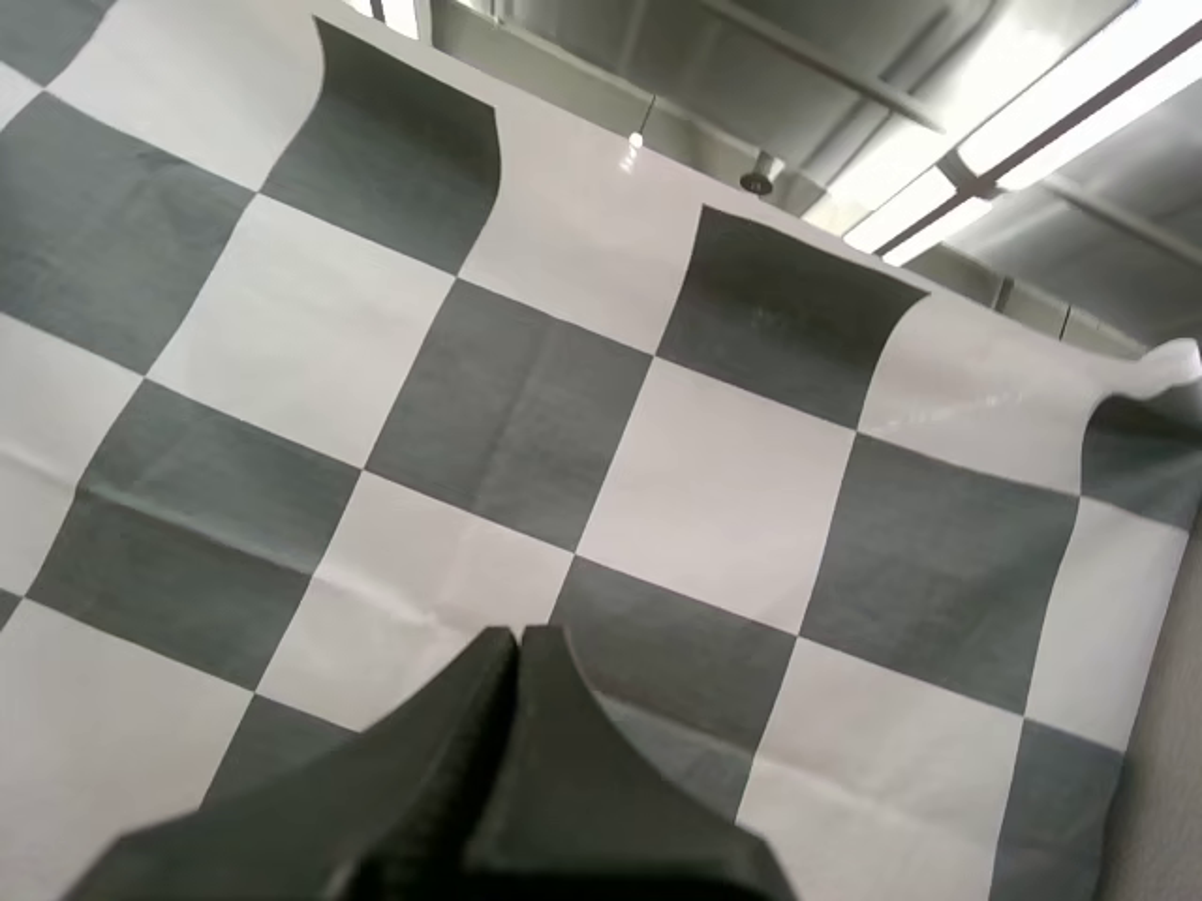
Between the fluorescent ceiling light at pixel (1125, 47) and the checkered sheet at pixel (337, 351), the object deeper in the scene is the fluorescent ceiling light.
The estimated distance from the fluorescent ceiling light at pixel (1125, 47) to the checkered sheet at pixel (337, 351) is 1094 millimeters.
